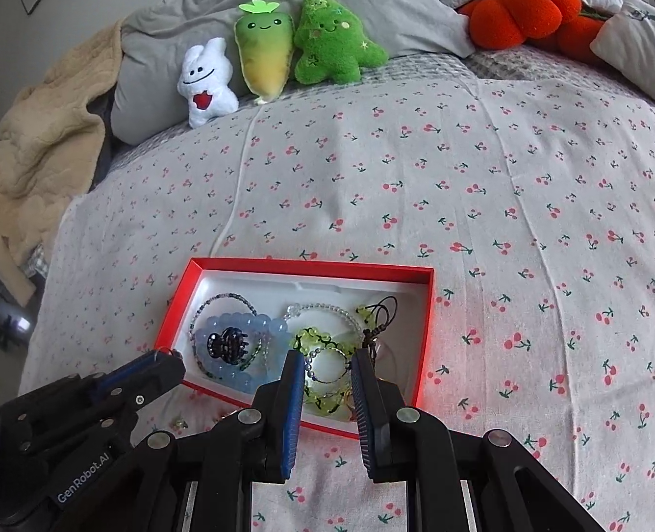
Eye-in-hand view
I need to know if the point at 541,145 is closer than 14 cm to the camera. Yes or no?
no
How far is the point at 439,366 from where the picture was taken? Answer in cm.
17.7 cm
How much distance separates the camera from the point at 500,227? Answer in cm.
22.3 cm
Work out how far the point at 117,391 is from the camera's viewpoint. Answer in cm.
11.8 cm
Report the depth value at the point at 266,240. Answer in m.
0.272 m
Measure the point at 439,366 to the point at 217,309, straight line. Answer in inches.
6.1 in
